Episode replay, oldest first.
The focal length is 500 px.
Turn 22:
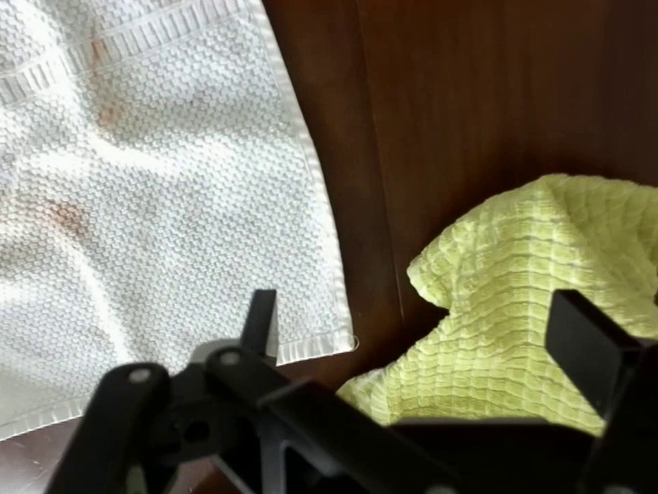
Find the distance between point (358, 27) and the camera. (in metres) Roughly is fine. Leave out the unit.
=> 0.26
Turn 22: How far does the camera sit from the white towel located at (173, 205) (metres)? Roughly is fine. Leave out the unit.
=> 0.30
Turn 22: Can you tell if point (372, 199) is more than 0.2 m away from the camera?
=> Yes.
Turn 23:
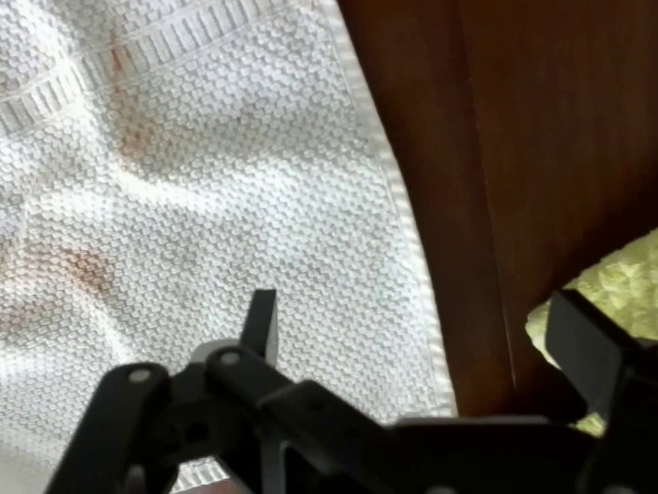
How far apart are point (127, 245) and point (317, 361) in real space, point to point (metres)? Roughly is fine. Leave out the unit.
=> 0.11
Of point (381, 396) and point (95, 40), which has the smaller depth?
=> point (95, 40)
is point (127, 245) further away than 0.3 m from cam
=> No.
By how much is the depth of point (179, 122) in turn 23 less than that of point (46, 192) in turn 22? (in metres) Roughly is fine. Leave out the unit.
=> 0.08
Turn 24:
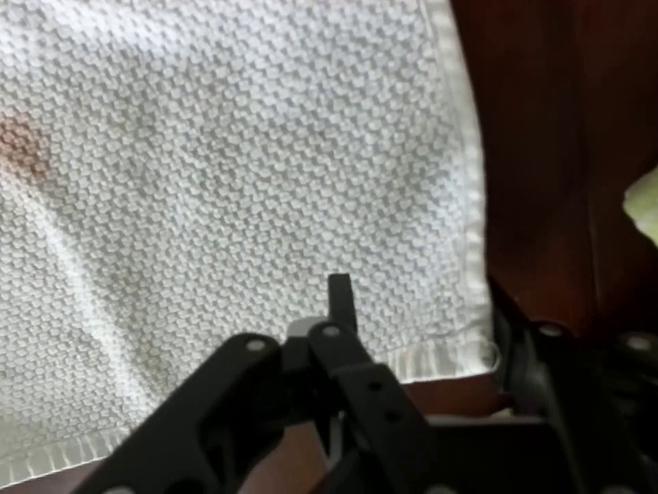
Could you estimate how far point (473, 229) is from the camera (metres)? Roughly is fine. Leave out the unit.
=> 0.17
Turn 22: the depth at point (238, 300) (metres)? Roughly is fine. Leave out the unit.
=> 0.32
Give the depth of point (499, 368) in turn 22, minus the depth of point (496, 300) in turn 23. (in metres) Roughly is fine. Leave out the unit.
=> 0.04
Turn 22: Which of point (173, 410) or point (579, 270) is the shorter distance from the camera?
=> point (173, 410)
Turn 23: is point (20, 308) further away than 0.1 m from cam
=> Yes.
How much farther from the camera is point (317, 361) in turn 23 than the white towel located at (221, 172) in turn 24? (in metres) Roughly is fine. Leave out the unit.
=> 0.07
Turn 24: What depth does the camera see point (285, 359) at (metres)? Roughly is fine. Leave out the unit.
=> 0.12
